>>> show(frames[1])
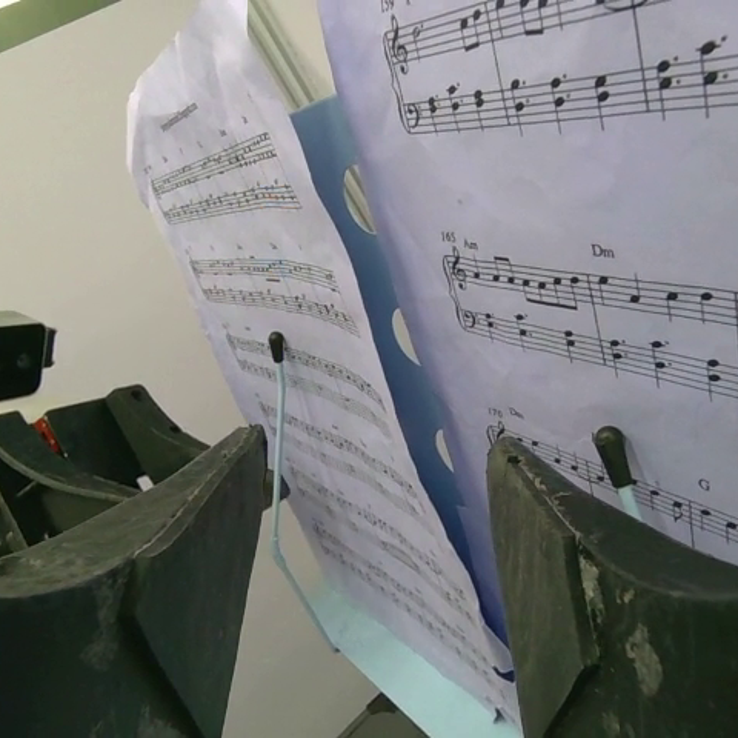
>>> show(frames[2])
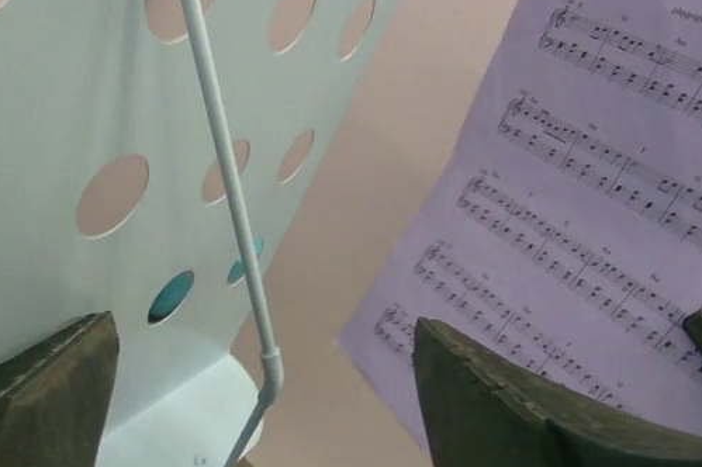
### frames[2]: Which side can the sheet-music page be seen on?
right

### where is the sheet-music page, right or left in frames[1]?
left

